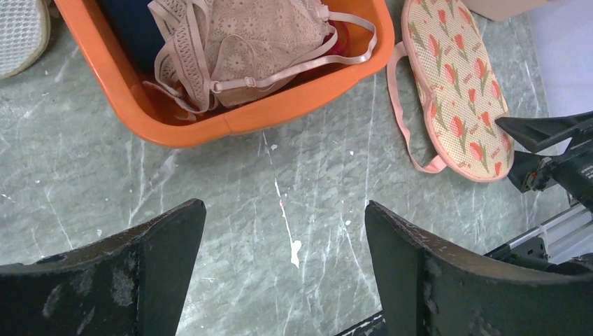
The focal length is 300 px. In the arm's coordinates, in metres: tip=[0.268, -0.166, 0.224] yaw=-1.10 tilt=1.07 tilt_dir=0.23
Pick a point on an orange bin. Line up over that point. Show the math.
Orange bin: pixel (145, 110)
Going straight down, the gripper lands at: (215, 206)
Error right in the image: about -0.073 m
Error up in the image: about 0.072 m
Image right, in the arm's axes = (cos(yaw), sin(yaw)) = (cos(-1.10), sin(-1.10)) = (0.454, -0.891)
Image up, in the arm's axes = (-sin(yaw), cos(yaw)) = (0.891, 0.454)
Move = error right * image right + error up * image up = -0.073 * (0.454, -0.891) + 0.072 * (0.891, 0.454) = (0.031, 0.098) m
New position = tip + move = (0.268, -0.166) + (0.031, 0.098) = (0.299, -0.068) m
Length of the move = sqrt(0.031^2 + 0.098^2) = 0.103 m
Lined up to begin with (within 0.02 m)? 0.103 >= 0.02, so no
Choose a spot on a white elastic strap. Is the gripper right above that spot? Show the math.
White elastic strap: pixel (297, 69)
Going straight down, the gripper lands at: (215, 206)
Error right in the image: about 0.065 m
Error up in the image: about 0.144 m
Image right, in the arm's axes = (cos(yaw), sin(yaw)) = (cos(-1.10), sin(-1.10)) = (0.454, -0.891)
Image up, in the arm's axes = (-sin(yaw), cos(yaw)) = (0.891, 0.454)
Move = error right * image right + error up * image up = 0.065 * (0.454, -0.891) + 0.144 * (0.891, 0.454) = (0.158, 0.007) m
New position = tip + move = (0.268, -0.166) + (0.158, 0.007) = (0.426, -0.159) m
Length of the move = sqrt(0.158^2 + 0.007^2) = 0.158 m
Lined up (within 0.02 m)? 0.158 >= 0.02, so no
